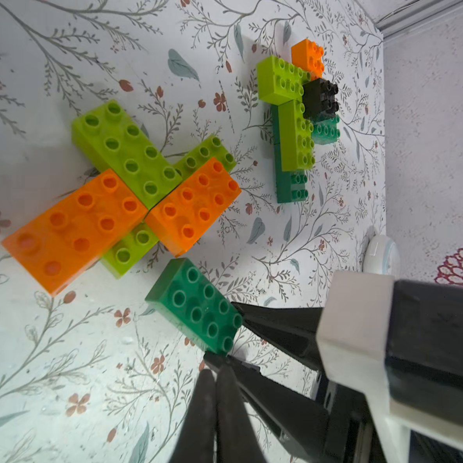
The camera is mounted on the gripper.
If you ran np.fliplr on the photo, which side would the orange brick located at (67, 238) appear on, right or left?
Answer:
Right.
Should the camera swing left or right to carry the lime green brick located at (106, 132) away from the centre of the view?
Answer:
Right.
